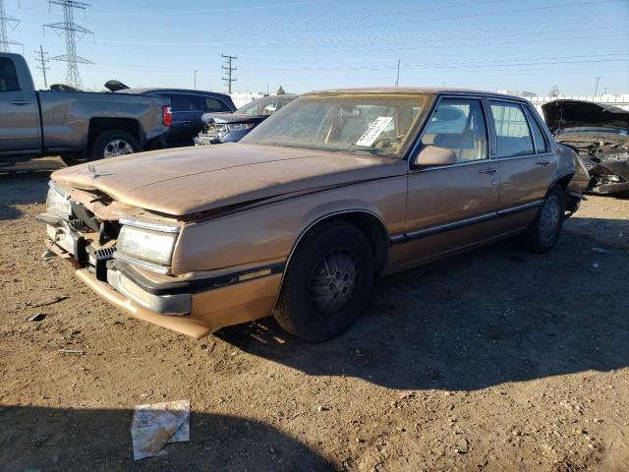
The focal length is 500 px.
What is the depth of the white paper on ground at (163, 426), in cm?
240.0
